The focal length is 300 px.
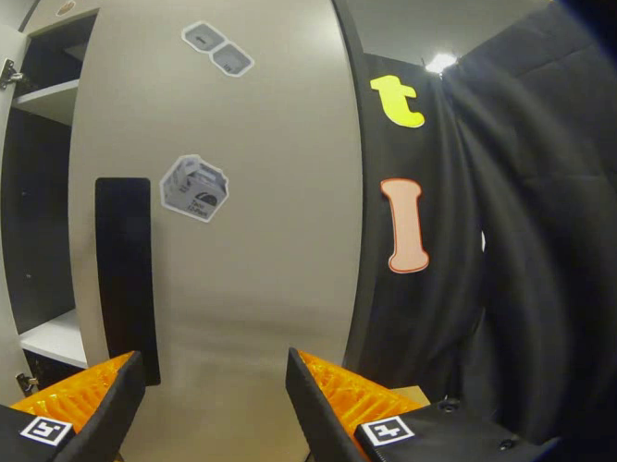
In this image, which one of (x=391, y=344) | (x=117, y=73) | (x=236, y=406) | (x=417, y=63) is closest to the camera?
(x=117, y=73)

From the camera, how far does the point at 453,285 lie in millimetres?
882

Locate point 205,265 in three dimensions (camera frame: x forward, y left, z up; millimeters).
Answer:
(277, 101, -40)

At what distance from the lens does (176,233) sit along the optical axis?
268mm

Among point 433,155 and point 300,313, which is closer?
point 300,313

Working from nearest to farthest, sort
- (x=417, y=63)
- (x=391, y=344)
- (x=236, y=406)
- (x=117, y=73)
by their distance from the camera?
(x=117, y=73) < (x=236, y=406) < (x=391, y=344) < (x=417, y=63)

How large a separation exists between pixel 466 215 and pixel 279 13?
905 millimetres

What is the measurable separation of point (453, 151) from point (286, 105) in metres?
0.950

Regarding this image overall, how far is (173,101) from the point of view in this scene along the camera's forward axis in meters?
0.255

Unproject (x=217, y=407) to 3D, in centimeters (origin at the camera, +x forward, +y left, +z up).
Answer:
(29.0, 9.2, -25.0)

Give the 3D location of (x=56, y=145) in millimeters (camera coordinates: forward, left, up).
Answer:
(369, 444, 188)

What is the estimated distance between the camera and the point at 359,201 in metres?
0.291

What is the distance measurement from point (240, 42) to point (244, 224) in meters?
0.233

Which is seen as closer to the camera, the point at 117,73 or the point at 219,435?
the point at 117,73

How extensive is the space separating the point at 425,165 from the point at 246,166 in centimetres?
83.4

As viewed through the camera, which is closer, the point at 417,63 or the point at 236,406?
the point at 236,406

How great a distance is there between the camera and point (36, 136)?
0.314 m

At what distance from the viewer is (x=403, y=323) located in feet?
2.732

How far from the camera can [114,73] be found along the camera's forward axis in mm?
237

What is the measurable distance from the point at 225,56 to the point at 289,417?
489mm

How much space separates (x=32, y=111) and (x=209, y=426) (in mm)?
632

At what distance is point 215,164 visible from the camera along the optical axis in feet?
0.884

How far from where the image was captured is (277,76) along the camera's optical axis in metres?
0.270
